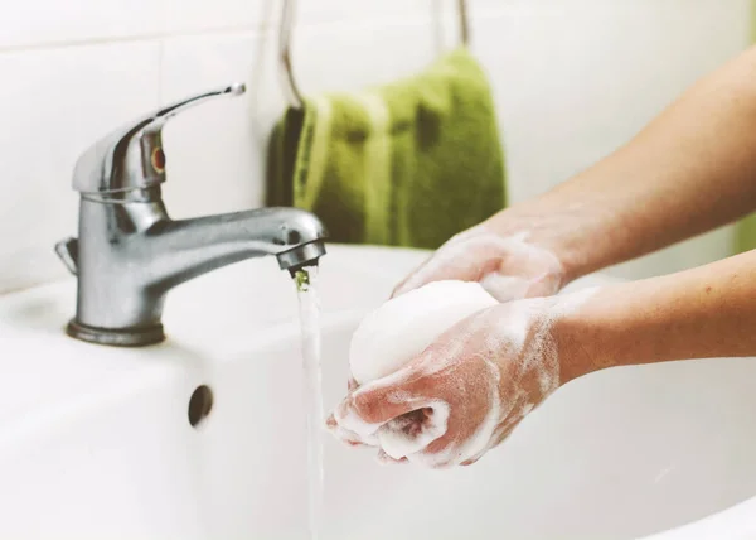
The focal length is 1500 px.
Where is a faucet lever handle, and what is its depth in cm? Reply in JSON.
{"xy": [135, 150], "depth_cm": 80.5}
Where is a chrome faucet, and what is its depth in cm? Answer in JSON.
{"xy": [154, 240], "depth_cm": 82.3}
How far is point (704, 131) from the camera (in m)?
0.916
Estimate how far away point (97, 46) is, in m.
0.890
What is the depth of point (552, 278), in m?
0.877
